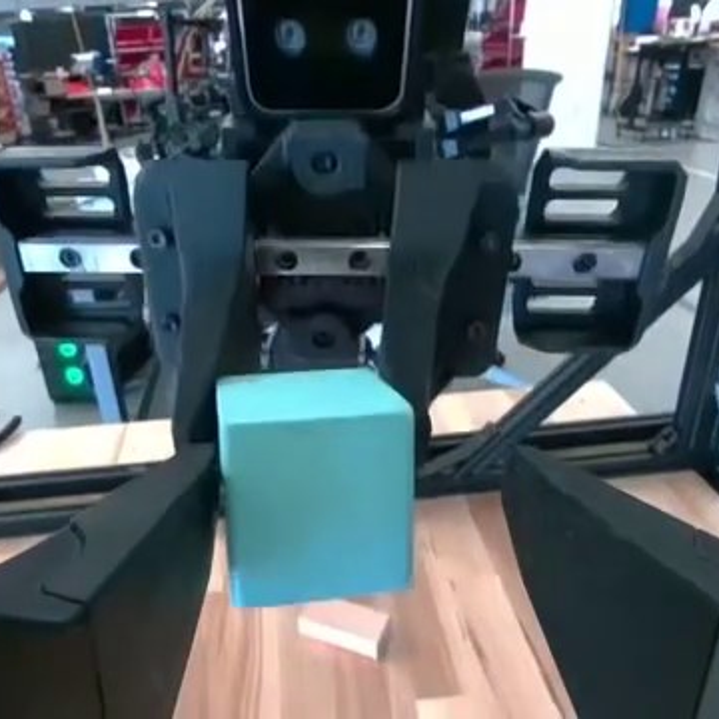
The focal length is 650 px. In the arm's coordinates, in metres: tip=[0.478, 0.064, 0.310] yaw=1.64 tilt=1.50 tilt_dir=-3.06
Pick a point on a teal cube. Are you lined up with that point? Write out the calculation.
Teal cube: pixel (316, 426)
Going straight down, the gripper lands at: (375, 501)
Offset right in the image ≈ -0.008 m
Offset up in the image ≈ -0.001 m
Image right, in the arm's axes = (cos(yaw), sin(yaw)) = (cos(1.64), sin(1.64)) = (-0.069, 0.998)
Image up, in the arm's axes = (-sin(yaw), cos(yaw)) = (-0.998, -0.069)
Move = offset right × image right + offset up × image up = -0.008 × (-0.069, 0.998) + (-0.001) × (-0.998, -0.069) = (0.002, -0.008) m
Target = tip + move = (0.478, 0.064) + (0.002, -0.008) = (0.480, 0.056) m
Distance to move = √(0.002² + (-0.008)²) = 0.008 m
Lined up (within 0.02 m)? 0.008 < 0.02, so yes
